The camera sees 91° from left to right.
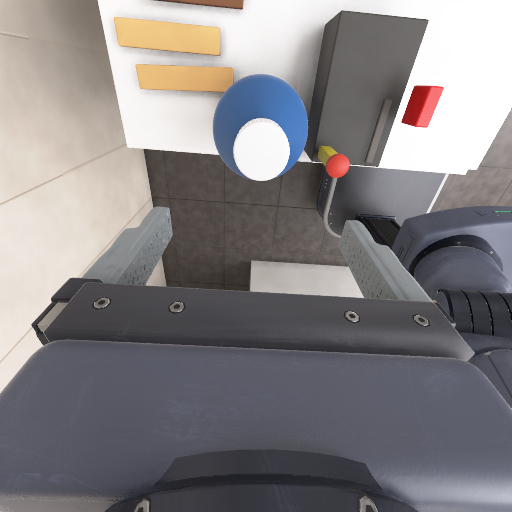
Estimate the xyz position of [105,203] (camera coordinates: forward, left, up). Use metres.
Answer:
(0.934, 0.561, 0.196)

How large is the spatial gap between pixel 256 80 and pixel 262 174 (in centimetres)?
10.0

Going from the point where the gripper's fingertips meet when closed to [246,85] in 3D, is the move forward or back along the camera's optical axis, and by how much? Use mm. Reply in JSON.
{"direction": "forward", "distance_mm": 62}

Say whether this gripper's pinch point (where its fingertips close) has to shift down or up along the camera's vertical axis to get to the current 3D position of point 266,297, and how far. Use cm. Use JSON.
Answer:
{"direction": "down", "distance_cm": 3.1}

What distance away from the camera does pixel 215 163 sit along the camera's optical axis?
126.6 centimetres

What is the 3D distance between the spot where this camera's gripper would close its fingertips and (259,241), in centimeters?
136.7

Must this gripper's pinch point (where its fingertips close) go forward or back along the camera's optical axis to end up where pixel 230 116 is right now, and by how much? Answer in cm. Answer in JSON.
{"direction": "forward", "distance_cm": 6.2}

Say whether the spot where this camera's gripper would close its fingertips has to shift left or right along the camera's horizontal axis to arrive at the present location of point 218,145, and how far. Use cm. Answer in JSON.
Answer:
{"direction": "left", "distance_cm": 3.9}

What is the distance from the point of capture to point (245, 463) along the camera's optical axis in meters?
0.039

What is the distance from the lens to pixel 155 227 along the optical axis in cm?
13.4

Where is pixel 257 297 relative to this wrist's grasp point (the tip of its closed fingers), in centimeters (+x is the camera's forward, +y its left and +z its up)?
(-8.6, 0.1, -3.1)

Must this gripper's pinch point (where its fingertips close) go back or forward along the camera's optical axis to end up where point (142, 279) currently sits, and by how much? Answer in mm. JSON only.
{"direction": "back", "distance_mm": 42}

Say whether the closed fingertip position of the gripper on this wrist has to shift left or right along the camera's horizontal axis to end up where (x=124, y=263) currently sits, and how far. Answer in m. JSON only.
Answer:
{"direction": "left", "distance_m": 0.057}

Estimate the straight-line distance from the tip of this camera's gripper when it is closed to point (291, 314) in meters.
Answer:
0.098

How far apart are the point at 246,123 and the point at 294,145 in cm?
6.4

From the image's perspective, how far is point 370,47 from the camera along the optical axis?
290mm

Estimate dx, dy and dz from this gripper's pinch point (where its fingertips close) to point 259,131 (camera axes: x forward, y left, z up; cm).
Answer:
(1.5, -0.1, 7.0)

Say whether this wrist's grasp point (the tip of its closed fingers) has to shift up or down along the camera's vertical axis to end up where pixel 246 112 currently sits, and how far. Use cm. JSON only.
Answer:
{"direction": "up", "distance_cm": 10.4}

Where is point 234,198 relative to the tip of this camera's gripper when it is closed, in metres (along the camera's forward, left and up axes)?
(1.209, 0.119, 0.296)

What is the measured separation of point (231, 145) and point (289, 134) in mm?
53
